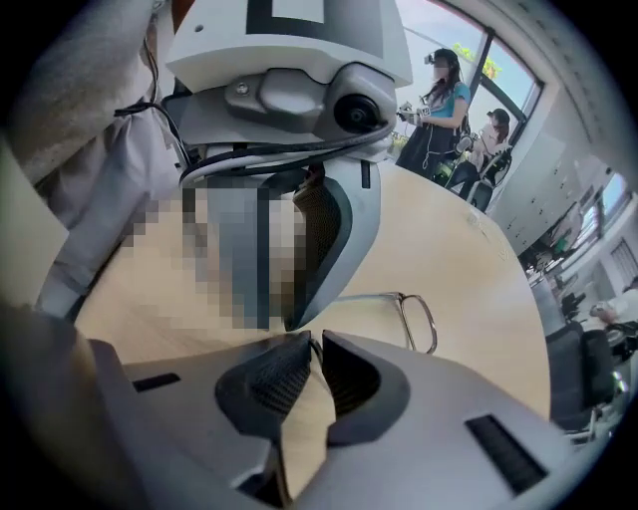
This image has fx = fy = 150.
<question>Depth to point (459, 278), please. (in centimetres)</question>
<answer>19.5 cm</answer>
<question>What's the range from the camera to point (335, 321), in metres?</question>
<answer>0.144 m</answer>
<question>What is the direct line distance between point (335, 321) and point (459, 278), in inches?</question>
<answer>8.7 in</answer>
